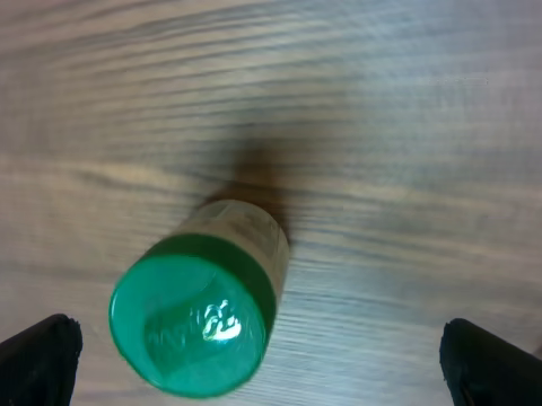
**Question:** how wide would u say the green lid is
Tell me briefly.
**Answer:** That'd be about 6.3 centimetres.

